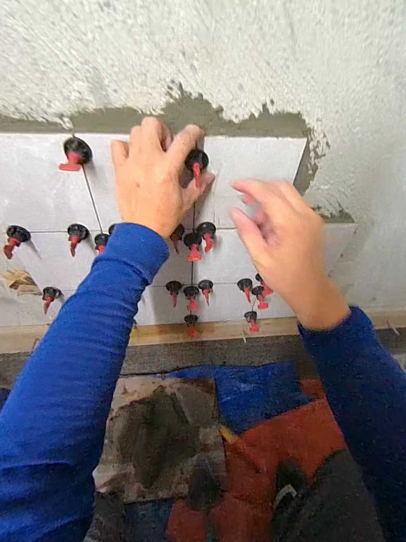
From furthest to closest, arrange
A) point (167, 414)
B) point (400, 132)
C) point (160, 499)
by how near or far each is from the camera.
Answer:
point (167, 414)
point (160, 499)
point (400, 132)

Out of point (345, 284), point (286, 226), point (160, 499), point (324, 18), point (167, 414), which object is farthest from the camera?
point (167, 414)

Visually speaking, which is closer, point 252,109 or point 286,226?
point 286,226

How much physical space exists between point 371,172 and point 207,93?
292 mm

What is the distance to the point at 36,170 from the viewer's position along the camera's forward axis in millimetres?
348

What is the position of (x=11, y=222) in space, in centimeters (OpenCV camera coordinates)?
(-29.2, -7.3, 40.4)

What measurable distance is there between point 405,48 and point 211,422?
0.947 metres

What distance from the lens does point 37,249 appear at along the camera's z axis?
1.476ft

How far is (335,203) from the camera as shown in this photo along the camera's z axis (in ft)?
1.529

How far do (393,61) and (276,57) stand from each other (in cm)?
14.3

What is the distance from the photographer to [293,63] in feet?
1.010

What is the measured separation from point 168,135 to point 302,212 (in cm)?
18.7

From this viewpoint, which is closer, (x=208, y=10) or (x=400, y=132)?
(x=208, y=10)

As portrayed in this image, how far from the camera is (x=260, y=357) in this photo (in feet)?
3.117

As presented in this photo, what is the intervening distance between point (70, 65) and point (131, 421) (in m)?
0.877

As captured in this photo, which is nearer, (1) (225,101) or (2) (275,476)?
(1) (225,101)

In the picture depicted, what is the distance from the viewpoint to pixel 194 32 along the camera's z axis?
278 millimetres

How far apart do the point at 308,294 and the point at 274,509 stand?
789mm

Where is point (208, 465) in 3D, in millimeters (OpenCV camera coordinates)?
(16, 573, 780)

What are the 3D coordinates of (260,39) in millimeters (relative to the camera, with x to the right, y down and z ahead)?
(62, -251, 287)

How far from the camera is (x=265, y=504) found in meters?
0.740

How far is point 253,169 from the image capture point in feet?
1.261

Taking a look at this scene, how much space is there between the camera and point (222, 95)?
0.324 meters
